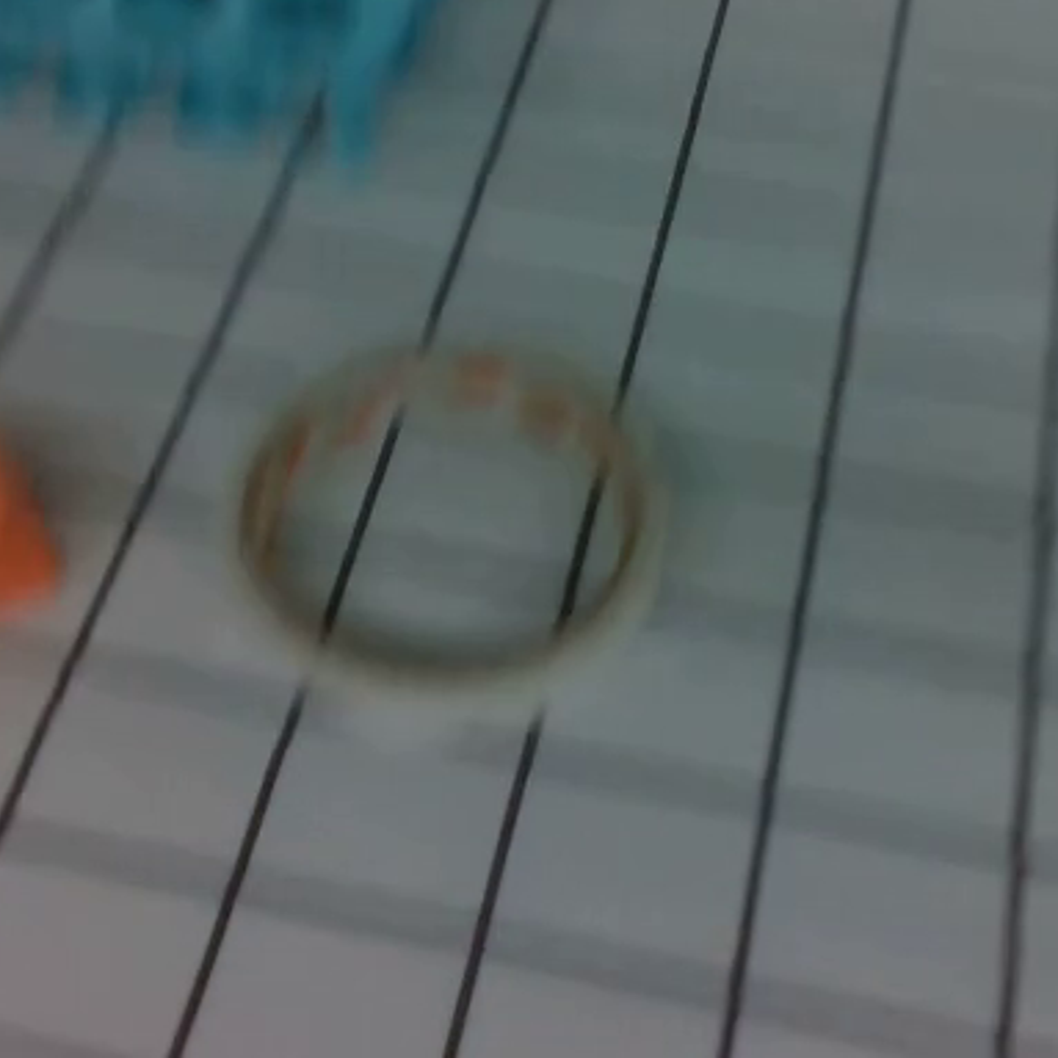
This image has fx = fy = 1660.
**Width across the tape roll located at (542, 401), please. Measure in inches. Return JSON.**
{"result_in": 4}

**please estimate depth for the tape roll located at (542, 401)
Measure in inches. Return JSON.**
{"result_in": 15}

